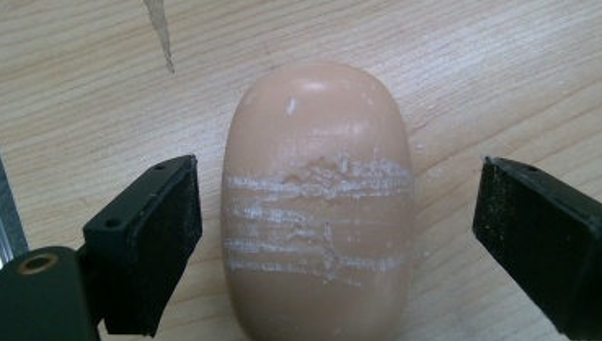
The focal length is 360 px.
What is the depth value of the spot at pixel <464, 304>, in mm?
about 120 millimetres
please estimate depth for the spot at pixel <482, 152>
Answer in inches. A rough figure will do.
about 5 inches
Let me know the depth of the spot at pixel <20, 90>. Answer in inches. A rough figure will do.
about 5 inches
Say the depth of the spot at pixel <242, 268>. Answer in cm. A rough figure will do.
about 10 centimetres
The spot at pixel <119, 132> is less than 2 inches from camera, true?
no
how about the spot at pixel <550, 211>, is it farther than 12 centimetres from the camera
no
